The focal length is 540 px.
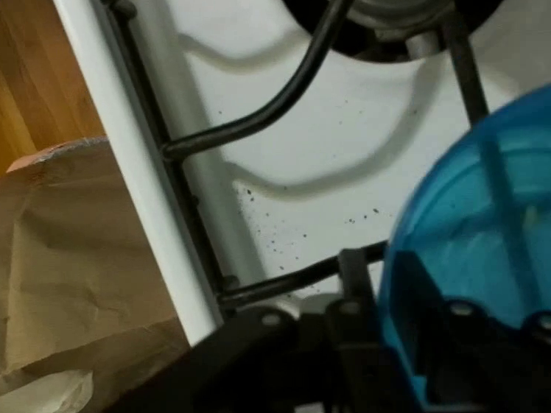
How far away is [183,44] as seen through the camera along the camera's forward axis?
238 mm

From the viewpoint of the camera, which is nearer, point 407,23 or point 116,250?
point 407,23

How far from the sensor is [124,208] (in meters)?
0.472

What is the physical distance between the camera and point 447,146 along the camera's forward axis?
23.2cm

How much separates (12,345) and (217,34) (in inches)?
9.23

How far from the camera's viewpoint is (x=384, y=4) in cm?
22.1

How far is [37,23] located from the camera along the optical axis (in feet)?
3.957

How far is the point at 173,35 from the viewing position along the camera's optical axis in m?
0.237

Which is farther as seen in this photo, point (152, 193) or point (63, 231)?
point (63, 231)

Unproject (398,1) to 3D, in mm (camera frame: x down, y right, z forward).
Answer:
(-82, 49, 220)

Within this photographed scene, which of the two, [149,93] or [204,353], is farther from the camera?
[149,93]

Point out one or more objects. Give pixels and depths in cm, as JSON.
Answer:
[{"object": "brown paper bag", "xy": [59, 260], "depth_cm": 39.6}]

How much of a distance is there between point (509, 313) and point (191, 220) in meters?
0.128

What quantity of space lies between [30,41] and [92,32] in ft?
3.746

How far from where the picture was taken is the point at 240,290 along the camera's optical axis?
0.214 m

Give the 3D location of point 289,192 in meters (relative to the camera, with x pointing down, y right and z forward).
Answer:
(-0.006, 0.006, 0.244)

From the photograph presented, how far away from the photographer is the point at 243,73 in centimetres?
23.7

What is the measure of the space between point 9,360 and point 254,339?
0.906ft
